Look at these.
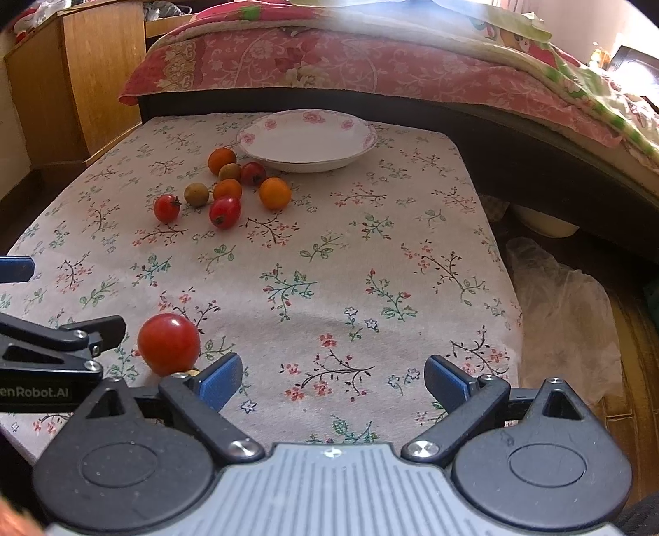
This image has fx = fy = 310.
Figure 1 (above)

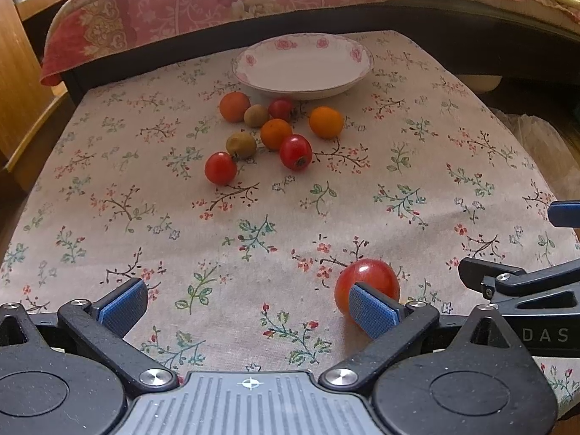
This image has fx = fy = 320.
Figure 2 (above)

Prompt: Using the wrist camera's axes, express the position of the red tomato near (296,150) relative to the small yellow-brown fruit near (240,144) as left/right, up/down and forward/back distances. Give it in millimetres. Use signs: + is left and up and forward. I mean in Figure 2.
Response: (-50, -10, -22)

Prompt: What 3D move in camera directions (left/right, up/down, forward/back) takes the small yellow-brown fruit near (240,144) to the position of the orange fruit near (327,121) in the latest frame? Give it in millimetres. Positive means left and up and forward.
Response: (-84, 24, 0)

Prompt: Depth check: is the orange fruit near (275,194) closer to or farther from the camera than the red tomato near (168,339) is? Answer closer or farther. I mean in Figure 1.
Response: farther

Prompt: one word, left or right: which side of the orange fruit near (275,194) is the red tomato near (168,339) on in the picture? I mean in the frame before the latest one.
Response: left

